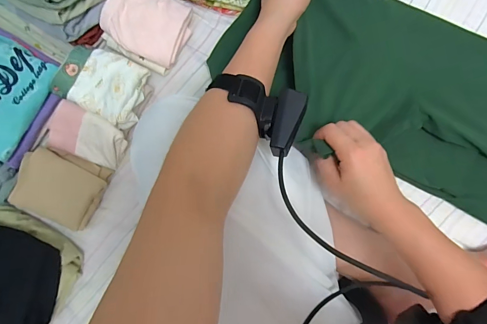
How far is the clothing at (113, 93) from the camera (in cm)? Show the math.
Edges: (73, 83), (138, 119)
True span ≈ 10.2 cm
Span in the image = sqrt((138 - 73)^2 + (119 - 83)^2) = 74 px
Focal length ≈ 330 px
Depth = focal length * true span / span in the image = 330 * 10.2 / 74 = 45.5 cm
